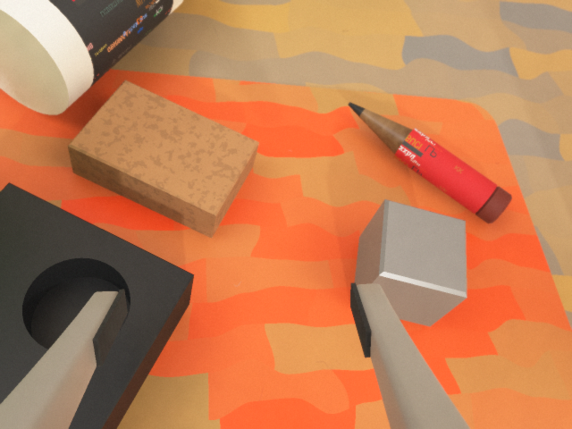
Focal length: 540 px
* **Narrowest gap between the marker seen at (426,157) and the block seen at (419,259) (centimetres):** 3 centimetres
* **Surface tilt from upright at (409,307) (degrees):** 0°
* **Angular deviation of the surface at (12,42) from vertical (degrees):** 0°
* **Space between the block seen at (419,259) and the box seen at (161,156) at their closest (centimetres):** 5 centimetres
